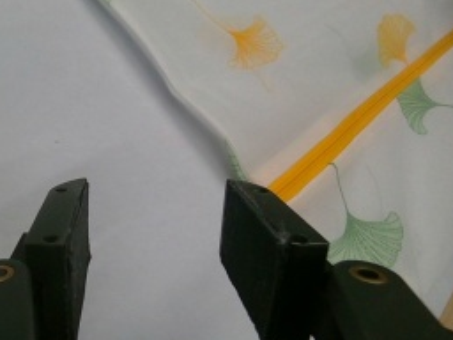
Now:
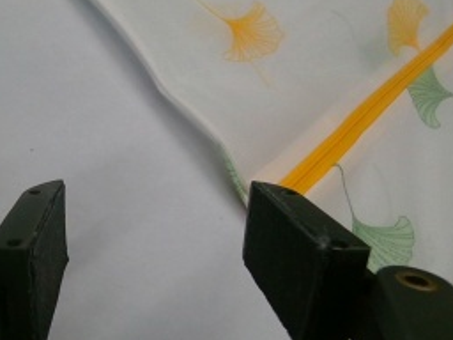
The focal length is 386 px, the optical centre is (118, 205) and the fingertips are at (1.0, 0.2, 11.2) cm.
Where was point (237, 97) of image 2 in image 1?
[241, 100]
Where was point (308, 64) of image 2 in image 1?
[306, 73]
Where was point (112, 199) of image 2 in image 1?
[128, 188]
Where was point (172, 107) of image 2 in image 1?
[183, 107]
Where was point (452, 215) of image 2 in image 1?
[438, 212]
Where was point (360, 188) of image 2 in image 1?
[353, 185]
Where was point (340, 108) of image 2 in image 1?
[335, 113]
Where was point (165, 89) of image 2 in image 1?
[176, 91]
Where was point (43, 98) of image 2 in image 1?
[66, 96]
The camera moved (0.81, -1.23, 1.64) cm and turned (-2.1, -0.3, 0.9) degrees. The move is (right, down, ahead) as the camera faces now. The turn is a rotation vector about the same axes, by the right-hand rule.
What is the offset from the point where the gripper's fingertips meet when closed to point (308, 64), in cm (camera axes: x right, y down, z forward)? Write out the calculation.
Match in image 1: (306, 73)
Lens distortion: small
Corrected for the turn = (306, 73) rotated by (2.1, 0.3, -0.9) degrees = (309, 54)
Shift in y = 54 - 64 = -10 px
Pixels from centre = 54 - 205 = -151 px
Depth = (focal length * move down - pixels from centre * move ahead) / shift = (386 * (-1.23) - (-151) * 1.64) / (-10) = (-474.78 - (-247.64)) / (-10) = -227.14 / (-10) = 22.7 cm
Right of the camera ≈ 11.3 cm
Down from the camera ≈ -8.4 cm
Offset = (right, down, depth) - fingertips = (11.3, -8.4, 22.7) - (1.0, 0.2, 11.2) = (10.3, -8.6, 11.5) cm
Between the fingers? no
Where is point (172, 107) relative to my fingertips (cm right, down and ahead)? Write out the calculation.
Match in image 1: (183, 107)
Lens distortion: small
Corrected for the turn = (183, 107) rotated by (2.1, 0.3, -0.9) degrees = (184, 91)
Shift in y = 91 - 107 = -16 px
Pixels from centre = 91 - 205 = -114 px
Depth = (focal length * move down - pixels from centre * move ahead) / shift = (386 * (-1.23) - (-114) * 1.64) / (-16) = (-474.78 - (-186.96)) / (-16) = -287.82 / (-16) = 18.0 cm
Right of the camera = (x - centre x) * depth / focal length = (172 - 118) * 18.0 / 386 = 2.5 cm
Down from the camera = (y - centre y) * depth / focal length = (107 - 205) * 18.0 / 386 = -4.6 cm
Offset = (right, down, depth) - fingertips = (2.5, -4.6, 18.0) - (1.0, 0.2, 11.2) = (1.5, -4.8, 6.8) cm
Between the fingers? no
